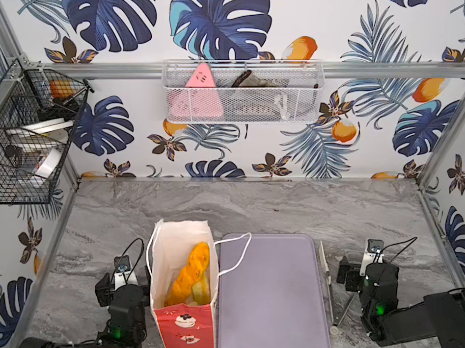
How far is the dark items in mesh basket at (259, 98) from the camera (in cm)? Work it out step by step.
Real size ≈ 11.1 cm
Edges: (259, 77), (259, 119)
Apparent size = 119 − 77 = 42 px
Focal length ≈ 370 px
Depth = focal length × real size ÷ apparent size = 370 × 11.1 ÷ 42 = 97.8 cm
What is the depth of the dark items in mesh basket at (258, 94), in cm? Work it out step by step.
Real size ≈ 18.0 cm
Edges: (224, 94), (293, 94)
Apparent size = 293 − 224 = 69 px
Depth = focal length × real size ÷ apparent size = 370 × 18.0 ÷ 69 = 96.5 cm
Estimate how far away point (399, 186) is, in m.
1.217
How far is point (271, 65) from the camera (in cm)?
95.2
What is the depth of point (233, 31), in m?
0.885
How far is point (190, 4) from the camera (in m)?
0.840
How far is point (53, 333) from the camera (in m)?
0.907
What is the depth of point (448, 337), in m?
0.512
